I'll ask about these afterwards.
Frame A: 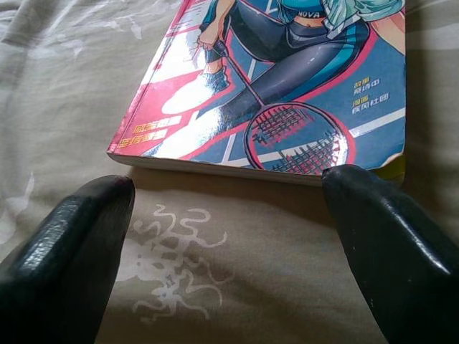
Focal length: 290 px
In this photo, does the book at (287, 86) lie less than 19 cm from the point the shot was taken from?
yes
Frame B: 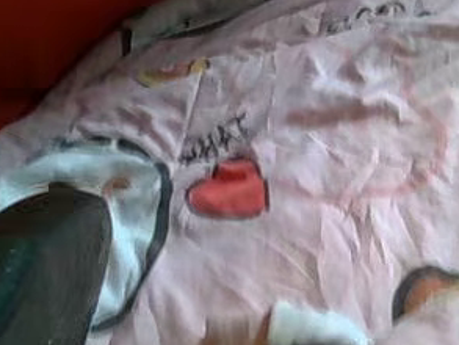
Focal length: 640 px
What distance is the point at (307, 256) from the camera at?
Roughly 42 cm.
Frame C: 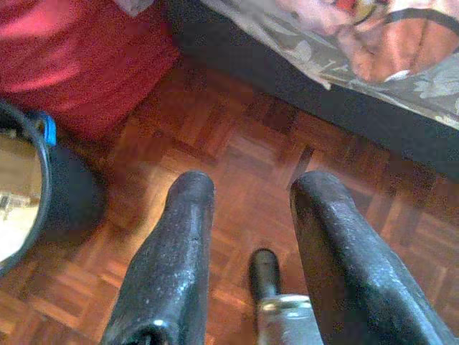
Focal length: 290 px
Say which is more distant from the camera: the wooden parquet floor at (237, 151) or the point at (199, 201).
Probably the wooden parquet floor at (237, 151).
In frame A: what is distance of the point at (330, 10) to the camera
The point at (330, 10) sits about 16 cm away.
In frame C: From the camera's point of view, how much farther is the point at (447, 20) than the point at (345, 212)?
My estimate is 24 cm.
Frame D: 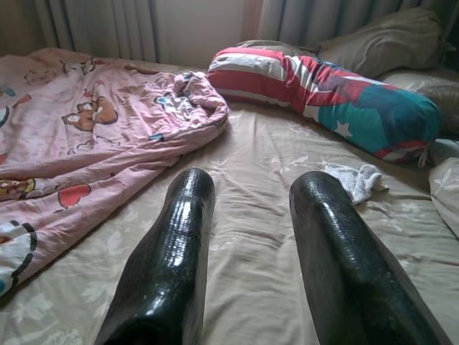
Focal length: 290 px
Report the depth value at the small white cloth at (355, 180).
It's about 75 cm away.
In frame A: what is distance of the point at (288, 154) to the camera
The camera is 12 cm from the point at (288, 154).
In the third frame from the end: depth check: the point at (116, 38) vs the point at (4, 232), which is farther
The point at (116, 38), by depth.
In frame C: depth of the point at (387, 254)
About 6 cm from the camera.
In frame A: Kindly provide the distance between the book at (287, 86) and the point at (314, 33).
Roughly 4 cm.
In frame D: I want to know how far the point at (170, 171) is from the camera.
74 cm from the camera.
